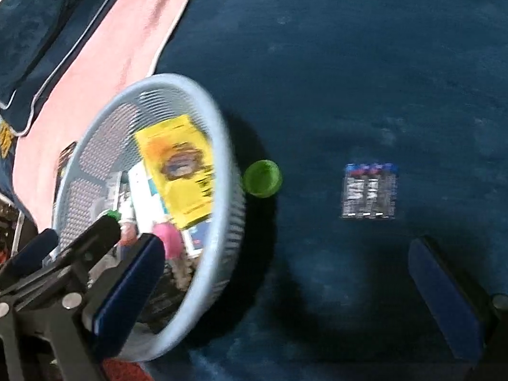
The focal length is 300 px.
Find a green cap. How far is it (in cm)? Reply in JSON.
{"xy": [262, 179], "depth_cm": 24.4}
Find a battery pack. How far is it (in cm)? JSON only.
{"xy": [369, 190], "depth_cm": 20.8}
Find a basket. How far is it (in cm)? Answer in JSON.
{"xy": [235, 209], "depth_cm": 17.9}
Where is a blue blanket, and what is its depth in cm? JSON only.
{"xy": [455, 56], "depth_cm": 21.3}
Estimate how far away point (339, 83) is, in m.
0.254
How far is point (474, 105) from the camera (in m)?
0.193
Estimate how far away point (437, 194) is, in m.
0.185
